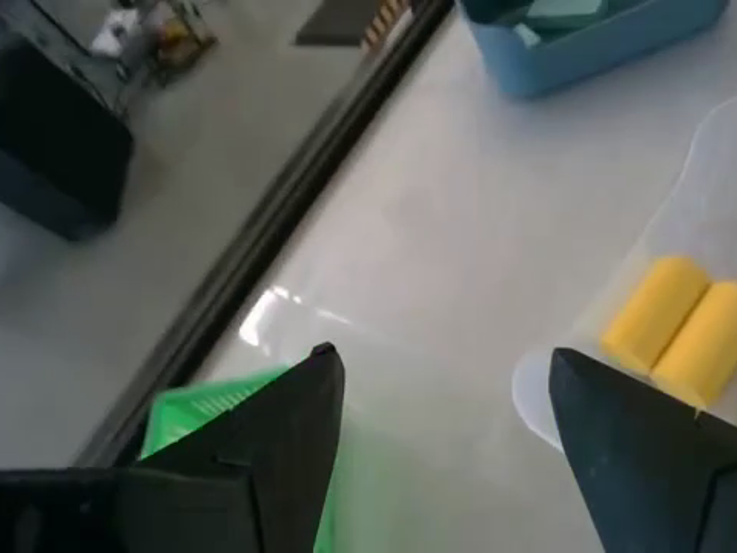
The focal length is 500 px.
i need the depth for pixel (62, 315)
Use meters. Return JSON.

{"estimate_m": 2.15}

Find the table. Give the pixel, then the depth in meters. Return JSON.

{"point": [292, 200], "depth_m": 0.45}

quick q: pixel (45, 22) farther from cam than pixel (11, 400)? Return JSON.

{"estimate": true}

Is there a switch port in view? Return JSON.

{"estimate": false}

